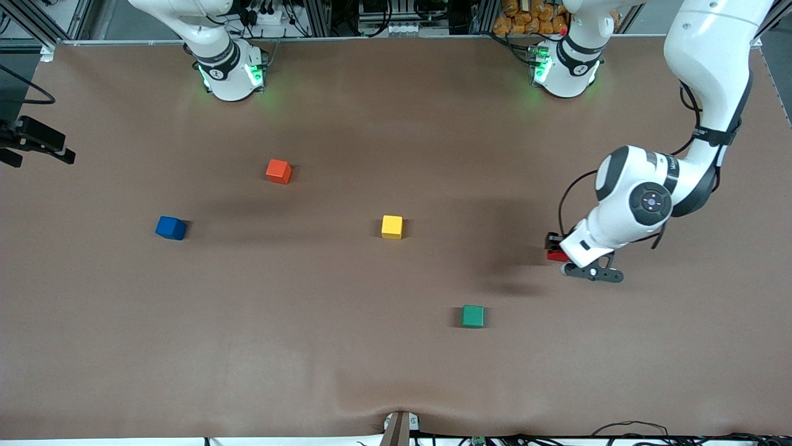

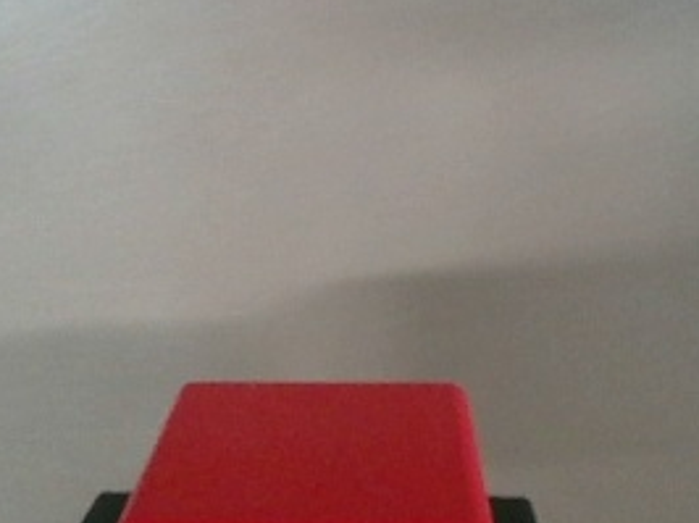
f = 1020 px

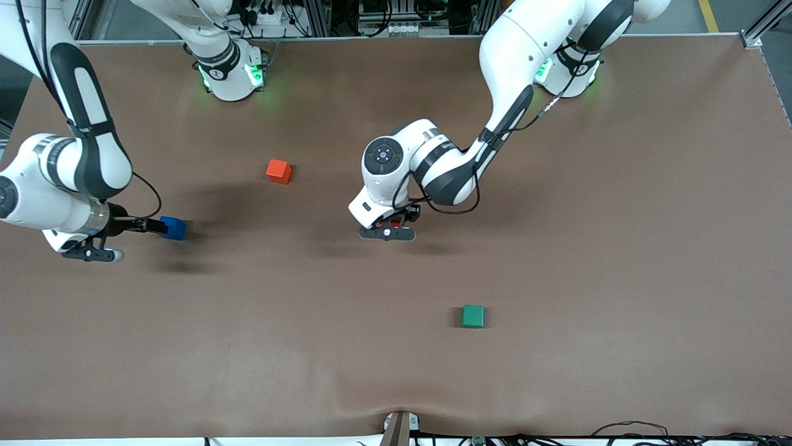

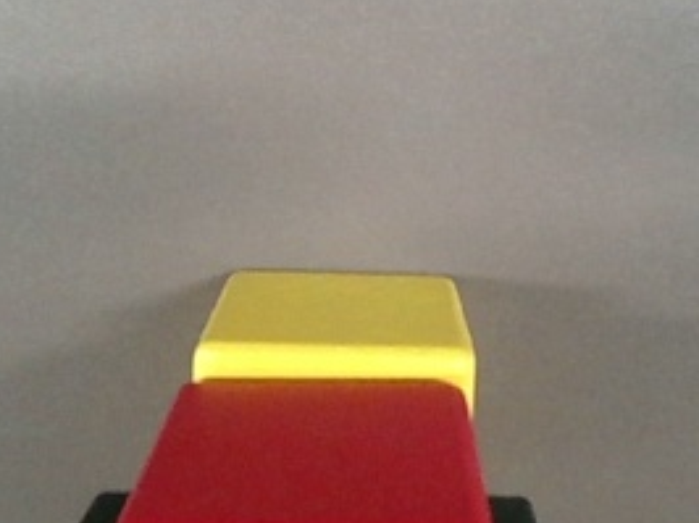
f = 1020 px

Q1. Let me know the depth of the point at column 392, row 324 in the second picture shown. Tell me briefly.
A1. The depth is 0.254 metres.

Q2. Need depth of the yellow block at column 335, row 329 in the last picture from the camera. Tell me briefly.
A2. 0.190 metres.

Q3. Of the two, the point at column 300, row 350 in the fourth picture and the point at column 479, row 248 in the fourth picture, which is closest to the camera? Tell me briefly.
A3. Closer: the point at column 300, row 350 in the fourth picture

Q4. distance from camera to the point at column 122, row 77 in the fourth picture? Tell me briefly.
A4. About 0.220 metres from the camera.

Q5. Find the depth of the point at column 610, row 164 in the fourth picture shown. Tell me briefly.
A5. It's roughly 0.220 metres from the lens.

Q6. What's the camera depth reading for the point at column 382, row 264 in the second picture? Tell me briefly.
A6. Roughly 0.250 metres from the viewpoint.

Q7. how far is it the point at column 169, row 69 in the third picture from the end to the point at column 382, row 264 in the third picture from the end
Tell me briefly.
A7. It comes to 0.069 metres.

